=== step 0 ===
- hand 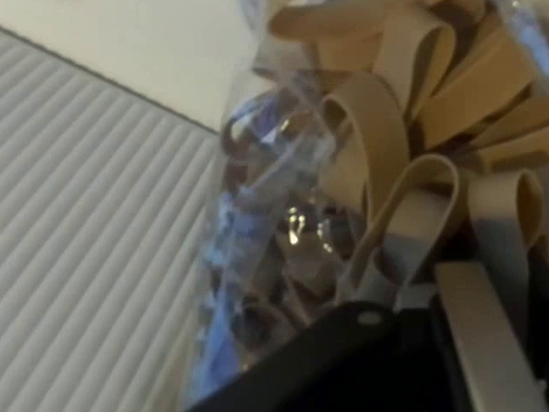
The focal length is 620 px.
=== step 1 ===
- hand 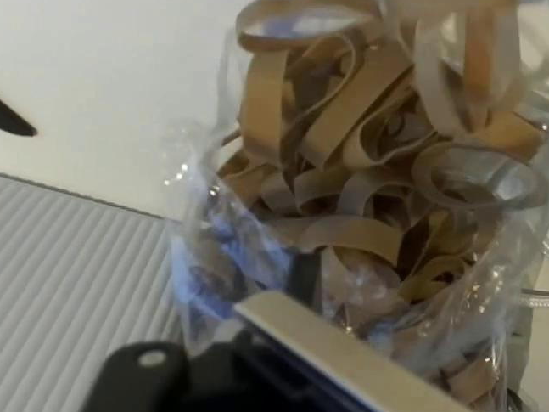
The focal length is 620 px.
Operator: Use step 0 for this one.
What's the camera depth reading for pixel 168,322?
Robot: 8.5 inches
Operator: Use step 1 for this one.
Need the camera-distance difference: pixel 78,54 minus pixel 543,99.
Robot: 1.7 inches
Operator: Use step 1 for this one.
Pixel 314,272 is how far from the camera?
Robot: 5.7 inches
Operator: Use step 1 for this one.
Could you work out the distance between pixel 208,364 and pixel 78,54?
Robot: 8.4 inches
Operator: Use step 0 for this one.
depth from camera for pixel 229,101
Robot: 9.7 inches
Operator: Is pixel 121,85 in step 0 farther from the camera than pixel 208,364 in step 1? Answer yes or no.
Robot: yes
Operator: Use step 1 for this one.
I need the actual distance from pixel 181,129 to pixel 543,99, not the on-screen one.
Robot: 6.6 inches
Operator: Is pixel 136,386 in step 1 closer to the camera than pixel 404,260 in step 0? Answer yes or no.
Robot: yes
